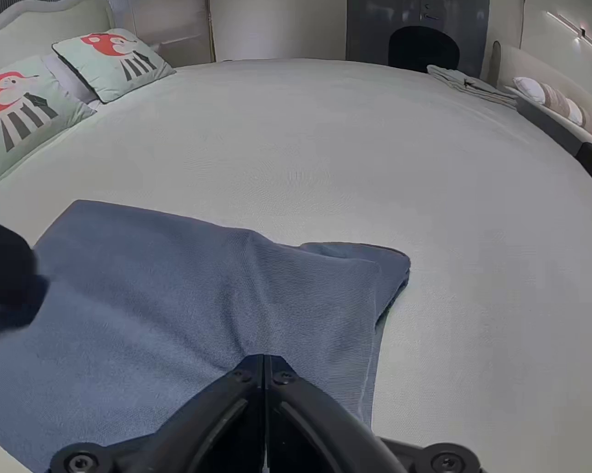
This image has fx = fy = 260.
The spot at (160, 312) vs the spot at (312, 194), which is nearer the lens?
spot at (160, 312)
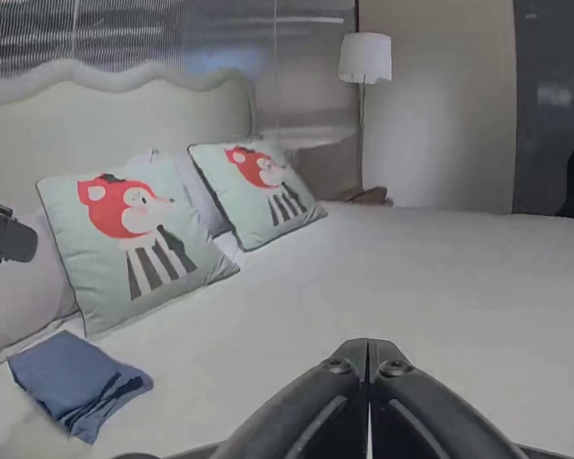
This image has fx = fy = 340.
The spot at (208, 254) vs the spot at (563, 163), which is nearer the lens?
spot at (208, 254)
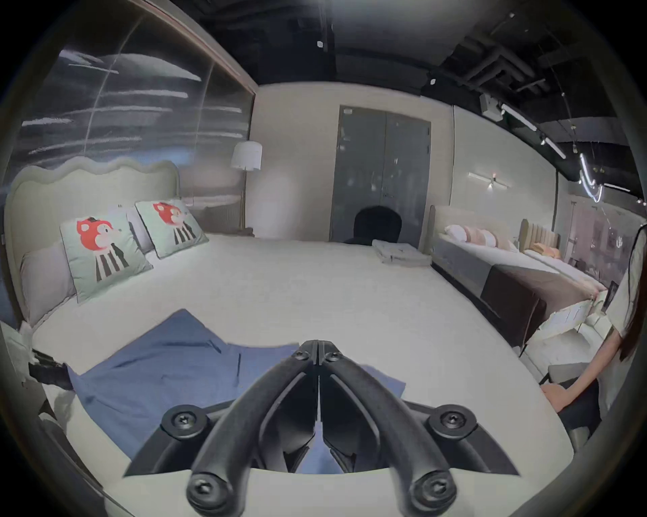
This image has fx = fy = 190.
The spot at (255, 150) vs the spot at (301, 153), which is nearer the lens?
spot at (255, 150)
